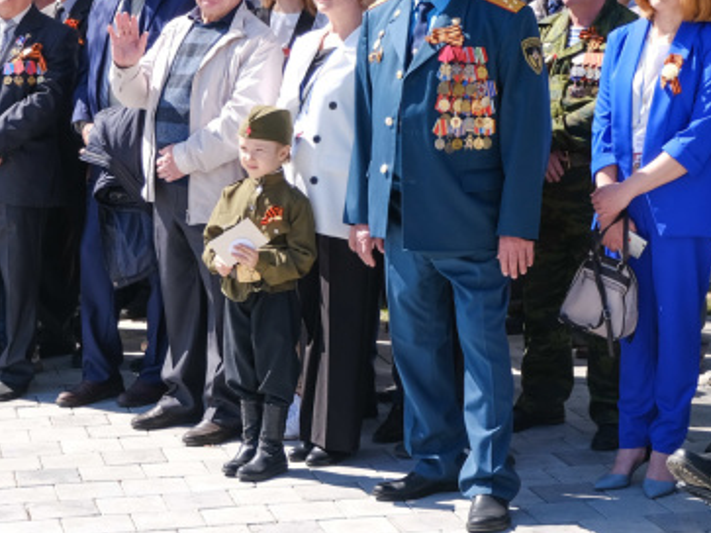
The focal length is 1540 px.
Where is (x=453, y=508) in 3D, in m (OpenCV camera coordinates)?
(0.36, 0.88, 5.66)

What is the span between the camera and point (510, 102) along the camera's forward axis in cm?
536

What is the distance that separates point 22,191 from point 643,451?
10.1ft

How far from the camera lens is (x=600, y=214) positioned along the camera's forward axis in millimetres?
5779

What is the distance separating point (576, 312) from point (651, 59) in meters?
1.00

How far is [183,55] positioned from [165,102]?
0.21 meters

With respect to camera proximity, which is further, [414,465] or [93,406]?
[93,406]

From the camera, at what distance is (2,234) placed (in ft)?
23.8

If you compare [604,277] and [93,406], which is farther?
[93,406]

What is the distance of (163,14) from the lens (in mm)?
7089

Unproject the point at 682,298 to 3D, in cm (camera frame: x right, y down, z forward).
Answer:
(121, 12, 574)

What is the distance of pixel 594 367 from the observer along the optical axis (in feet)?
21.7

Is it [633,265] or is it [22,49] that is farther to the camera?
[22,49]

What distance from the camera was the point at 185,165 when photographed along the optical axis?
6320 mm

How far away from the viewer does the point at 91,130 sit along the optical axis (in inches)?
272

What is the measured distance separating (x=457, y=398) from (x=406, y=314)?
539 mm

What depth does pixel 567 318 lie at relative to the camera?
18.8 feet

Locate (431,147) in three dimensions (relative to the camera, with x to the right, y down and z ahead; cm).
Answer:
(27, -42, 542)

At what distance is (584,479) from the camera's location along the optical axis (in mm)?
6044

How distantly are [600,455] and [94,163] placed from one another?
8.46 ft

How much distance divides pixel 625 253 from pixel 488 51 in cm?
96
